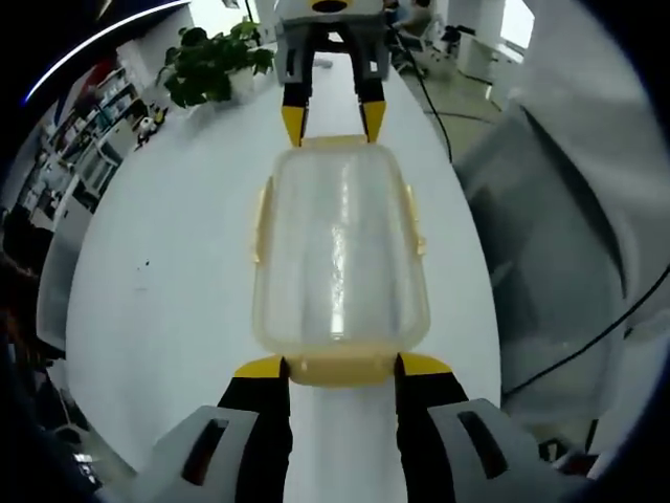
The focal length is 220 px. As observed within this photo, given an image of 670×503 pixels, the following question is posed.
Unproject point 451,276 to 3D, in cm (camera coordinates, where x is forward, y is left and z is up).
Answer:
(27.0, -14.8, -3.1)

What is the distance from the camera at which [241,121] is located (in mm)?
475

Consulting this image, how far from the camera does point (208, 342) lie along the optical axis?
0.831 feet

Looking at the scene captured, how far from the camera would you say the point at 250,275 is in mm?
291

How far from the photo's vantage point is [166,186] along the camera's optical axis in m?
0.402

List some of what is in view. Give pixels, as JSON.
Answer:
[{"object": "clear plastic food container", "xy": [340, 262]}, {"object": "potted plant", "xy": [210, 61]}]

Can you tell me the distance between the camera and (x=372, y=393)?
0.219 metres

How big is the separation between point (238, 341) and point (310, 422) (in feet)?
0.458

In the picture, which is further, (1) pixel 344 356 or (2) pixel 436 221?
(2) pixel 436 221

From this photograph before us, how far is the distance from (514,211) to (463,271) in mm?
135

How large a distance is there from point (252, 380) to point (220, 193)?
0.382 meters

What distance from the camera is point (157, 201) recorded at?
0.384m

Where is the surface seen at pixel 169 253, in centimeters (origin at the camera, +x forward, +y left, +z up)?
(32.0, 31.7, -0.1)

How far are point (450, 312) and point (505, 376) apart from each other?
14.5 cm

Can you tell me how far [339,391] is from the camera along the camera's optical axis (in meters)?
0.222

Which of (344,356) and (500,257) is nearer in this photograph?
(344,356)

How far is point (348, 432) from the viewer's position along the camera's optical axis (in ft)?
0.652

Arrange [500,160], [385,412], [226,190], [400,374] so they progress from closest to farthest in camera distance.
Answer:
[400,374], [385,412], [500,160], [226,190]
